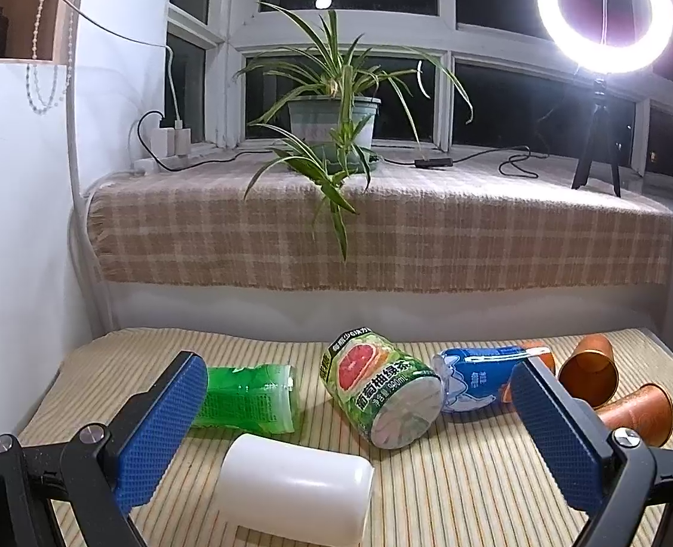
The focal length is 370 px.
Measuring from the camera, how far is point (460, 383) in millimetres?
317

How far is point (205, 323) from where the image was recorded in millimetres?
504

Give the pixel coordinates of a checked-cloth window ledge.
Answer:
[384, 233]

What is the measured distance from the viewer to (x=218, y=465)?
0.924ft

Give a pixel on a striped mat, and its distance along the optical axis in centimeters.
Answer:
(443, 544), 21.1 centimeters

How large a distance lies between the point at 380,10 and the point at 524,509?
4.137 feet

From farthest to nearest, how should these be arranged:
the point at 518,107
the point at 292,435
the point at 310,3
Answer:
the point at 518,107 → the point at 310,3 → the point at 292,435

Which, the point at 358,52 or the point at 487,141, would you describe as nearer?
the point at 358,52

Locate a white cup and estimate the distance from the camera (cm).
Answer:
(297,491), 20.0 cm

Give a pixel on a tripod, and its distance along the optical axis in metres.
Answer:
[601,120], 0.467 metres

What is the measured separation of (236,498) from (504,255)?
418 millimetres

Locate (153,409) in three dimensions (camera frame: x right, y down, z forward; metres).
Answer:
(-0.046, 0.034, 0.079)

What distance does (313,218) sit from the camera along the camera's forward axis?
439 mm

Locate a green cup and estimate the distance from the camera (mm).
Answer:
(249, 399), 298 mm

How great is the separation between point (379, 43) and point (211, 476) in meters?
1.17

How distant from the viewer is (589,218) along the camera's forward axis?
0.43m

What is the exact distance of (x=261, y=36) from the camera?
0.97 m

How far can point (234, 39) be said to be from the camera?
96.8 cm

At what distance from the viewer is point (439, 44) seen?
38.31 inches

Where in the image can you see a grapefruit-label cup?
[384,392]

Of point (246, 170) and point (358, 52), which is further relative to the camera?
point (358, 52)

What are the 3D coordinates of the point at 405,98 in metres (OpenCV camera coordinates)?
(0.222, -0.569, 1.092)

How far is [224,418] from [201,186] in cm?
28.8
